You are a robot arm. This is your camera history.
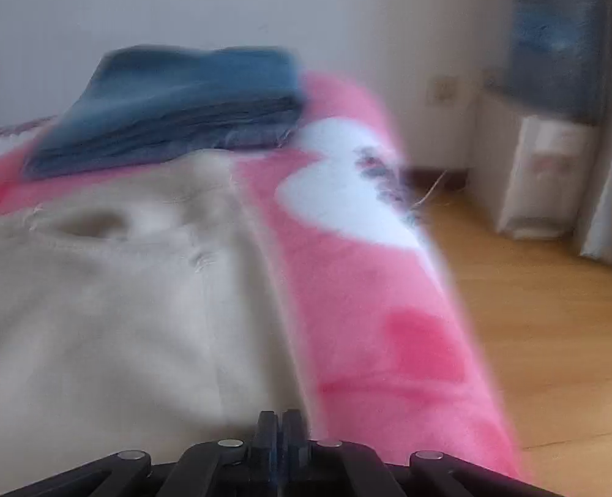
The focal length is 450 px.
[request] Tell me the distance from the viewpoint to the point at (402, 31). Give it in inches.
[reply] 46.4 inches.
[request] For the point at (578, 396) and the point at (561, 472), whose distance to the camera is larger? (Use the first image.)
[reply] The point at (578, 396).
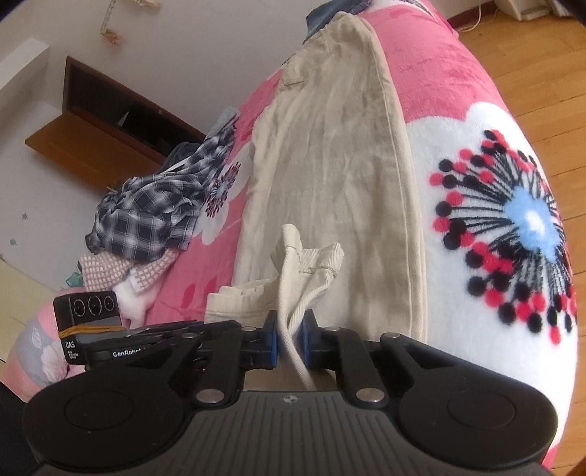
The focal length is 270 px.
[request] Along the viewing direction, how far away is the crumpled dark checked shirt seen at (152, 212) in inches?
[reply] 21.5 inches.
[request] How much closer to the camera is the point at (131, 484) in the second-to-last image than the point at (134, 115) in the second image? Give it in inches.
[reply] 81.8 inches.
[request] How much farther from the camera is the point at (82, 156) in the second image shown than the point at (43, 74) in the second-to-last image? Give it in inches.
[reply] 26.0 inches.
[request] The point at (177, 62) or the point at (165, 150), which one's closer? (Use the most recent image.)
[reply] The point at (177, 62).
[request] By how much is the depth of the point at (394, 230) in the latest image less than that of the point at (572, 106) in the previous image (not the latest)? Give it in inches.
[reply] 38.1 inches.
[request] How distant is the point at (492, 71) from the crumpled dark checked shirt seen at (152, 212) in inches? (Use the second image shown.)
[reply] 49.5 inches.
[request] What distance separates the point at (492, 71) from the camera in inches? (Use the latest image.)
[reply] 27.7 inches.
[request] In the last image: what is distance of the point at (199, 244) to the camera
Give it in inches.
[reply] 20.2 inches.
